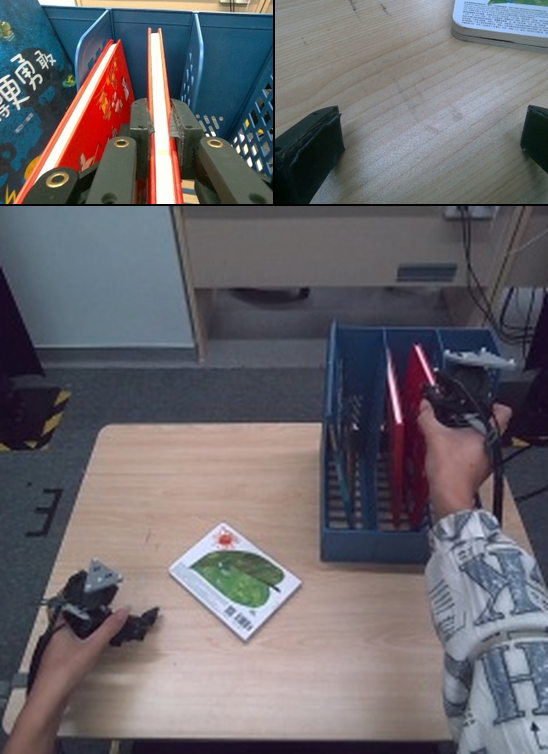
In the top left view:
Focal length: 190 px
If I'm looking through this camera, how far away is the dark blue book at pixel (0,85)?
Depth: 148 mm.
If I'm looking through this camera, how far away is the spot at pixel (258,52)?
Depth: 183 mm.
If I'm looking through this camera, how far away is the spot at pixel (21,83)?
Depth: 166 mm.
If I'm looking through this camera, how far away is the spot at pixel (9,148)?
Depth: 154 mm.
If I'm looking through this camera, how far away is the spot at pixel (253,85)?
Depth: 206 mm.
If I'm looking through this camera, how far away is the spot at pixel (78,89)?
Depth: 134 mm.
